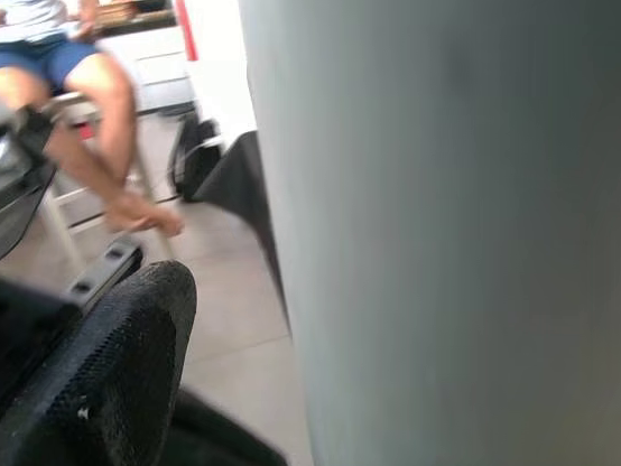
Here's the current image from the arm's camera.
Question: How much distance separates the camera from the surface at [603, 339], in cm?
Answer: 8.6cm.

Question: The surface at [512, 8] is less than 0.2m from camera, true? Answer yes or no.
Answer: Yes.

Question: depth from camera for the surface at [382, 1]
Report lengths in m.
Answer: 0.090m.

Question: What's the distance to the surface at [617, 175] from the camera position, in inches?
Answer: 3.1in.

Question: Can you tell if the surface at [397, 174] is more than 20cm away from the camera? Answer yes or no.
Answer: No.

